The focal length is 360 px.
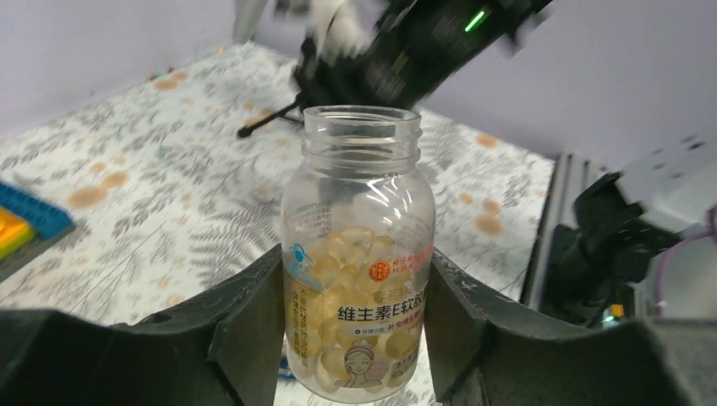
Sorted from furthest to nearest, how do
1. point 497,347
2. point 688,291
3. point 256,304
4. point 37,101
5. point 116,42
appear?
point 116,42 → point 37,101 → point 688,291 → point 256,304 → point 497,347

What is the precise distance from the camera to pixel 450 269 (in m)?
0.113

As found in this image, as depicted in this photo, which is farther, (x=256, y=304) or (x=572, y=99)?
(x=572, y=99)

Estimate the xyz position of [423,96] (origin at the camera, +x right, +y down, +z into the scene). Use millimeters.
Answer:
(48, -85, 279)

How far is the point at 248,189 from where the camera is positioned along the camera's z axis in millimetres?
502

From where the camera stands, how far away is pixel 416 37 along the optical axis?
24.6cm

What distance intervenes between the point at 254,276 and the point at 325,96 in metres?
0.210

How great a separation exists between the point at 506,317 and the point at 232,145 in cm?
55.1

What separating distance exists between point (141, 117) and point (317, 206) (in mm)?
608

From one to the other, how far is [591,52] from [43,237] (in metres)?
0.786

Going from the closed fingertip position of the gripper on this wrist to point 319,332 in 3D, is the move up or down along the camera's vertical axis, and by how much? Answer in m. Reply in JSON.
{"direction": "down", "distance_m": 0.020}

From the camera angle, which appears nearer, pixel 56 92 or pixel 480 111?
pixel 56 92

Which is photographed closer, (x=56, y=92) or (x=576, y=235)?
(x=576, y=235)

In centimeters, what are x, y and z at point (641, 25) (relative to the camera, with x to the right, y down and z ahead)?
(41.2, -26.5, 52.7)

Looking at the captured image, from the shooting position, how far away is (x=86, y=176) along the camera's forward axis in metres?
0.478

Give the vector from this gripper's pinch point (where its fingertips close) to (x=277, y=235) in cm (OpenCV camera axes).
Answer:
(-10.0, 1.7, 30.3)

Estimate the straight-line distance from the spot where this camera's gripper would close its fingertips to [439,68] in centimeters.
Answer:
16.7

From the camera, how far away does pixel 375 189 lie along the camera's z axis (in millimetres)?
100

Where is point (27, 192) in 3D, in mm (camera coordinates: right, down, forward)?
(-414, -18, 448)

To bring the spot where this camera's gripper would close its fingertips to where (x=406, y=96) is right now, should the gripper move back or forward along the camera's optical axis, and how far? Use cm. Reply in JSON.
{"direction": "forward", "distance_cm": 12.3}

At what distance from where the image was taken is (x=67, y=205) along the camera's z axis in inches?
17.40

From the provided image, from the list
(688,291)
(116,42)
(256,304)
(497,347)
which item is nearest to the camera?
(497,347)

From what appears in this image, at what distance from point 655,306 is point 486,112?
418 mm

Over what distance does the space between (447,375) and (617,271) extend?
356mm

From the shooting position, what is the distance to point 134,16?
0.613 metres

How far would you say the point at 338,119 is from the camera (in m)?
0.095

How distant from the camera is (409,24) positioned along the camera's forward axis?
24.9 cm
